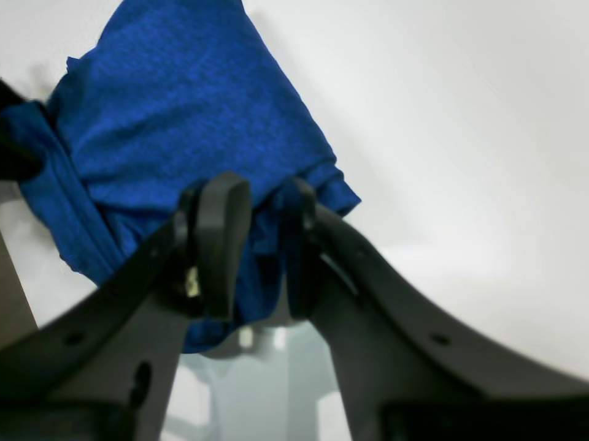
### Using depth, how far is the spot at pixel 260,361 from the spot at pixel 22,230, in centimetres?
20.6 cm

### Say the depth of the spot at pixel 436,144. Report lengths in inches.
7.4 in

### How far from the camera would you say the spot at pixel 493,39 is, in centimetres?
18.7 cm

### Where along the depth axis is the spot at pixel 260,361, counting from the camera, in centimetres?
19.6 cm

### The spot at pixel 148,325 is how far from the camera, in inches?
2.7 in

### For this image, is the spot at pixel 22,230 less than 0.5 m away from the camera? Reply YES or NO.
YES

